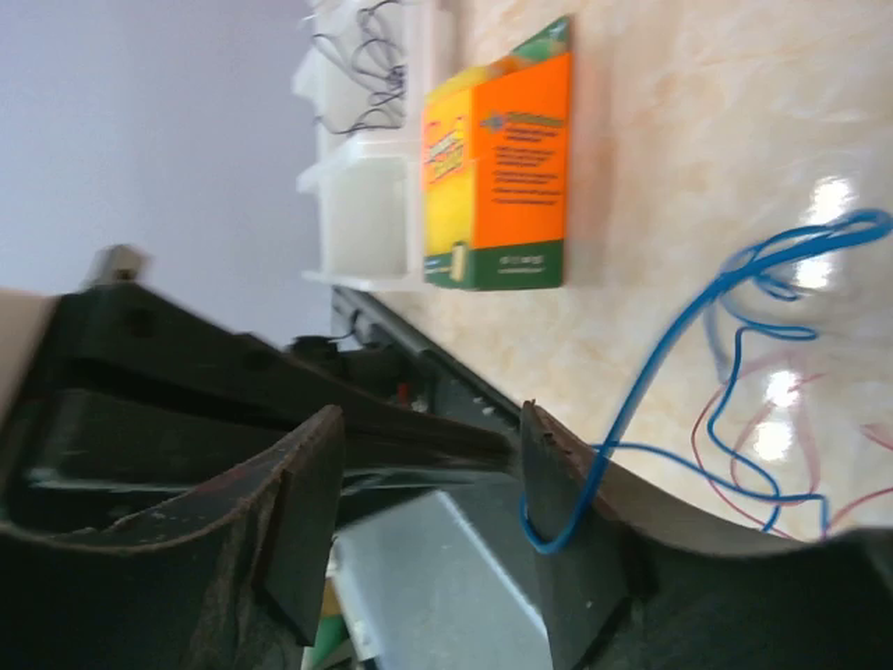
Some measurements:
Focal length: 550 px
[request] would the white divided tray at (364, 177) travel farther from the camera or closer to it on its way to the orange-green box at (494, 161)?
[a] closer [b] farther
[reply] a
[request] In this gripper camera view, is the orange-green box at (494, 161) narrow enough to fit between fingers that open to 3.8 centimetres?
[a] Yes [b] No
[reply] b
